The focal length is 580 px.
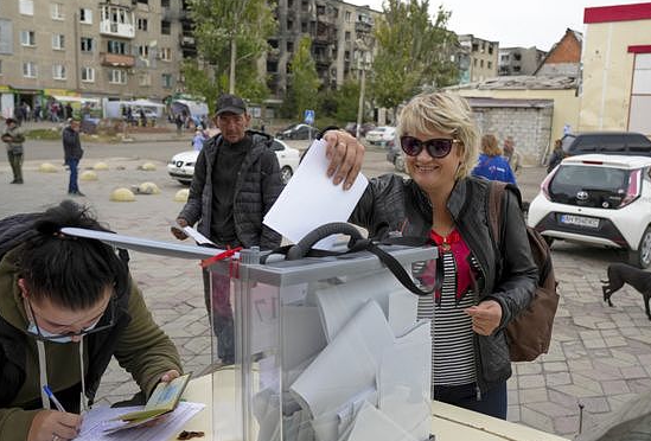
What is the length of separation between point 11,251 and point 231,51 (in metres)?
35.1

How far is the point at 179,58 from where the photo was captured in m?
61.6

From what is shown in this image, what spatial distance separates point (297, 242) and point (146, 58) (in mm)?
62507

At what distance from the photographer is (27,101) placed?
50.7m

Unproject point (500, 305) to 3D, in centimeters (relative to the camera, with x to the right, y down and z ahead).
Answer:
(57, 27, 186)

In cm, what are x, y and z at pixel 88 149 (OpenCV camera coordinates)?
(-1167, -348, 2861)

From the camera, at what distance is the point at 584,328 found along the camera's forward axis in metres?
5.74

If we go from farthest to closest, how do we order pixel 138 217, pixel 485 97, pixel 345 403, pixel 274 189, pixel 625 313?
pixel 485 97, pixel 138 217, pixel 625 313, pixel 274 189, pixel 345 403

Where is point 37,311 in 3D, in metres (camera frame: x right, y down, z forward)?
(-0.84, 0.26, 1.71)

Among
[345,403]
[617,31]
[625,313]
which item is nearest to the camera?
[345,403]

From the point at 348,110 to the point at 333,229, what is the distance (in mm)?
58997

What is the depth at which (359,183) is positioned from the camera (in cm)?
154

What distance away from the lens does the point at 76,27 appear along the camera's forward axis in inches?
2094

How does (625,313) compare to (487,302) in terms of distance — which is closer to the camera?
(487,302)

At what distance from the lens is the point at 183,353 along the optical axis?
489 centimetres

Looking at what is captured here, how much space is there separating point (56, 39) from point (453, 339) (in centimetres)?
5812

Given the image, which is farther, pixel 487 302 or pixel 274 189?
pixel 274 189

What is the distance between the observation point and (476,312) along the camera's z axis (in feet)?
5.97

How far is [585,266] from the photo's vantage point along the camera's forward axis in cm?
834

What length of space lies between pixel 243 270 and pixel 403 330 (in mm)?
471

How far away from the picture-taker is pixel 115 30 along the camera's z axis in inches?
2176

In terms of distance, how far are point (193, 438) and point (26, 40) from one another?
2249 inches

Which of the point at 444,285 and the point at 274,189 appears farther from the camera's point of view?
the point at 274,189
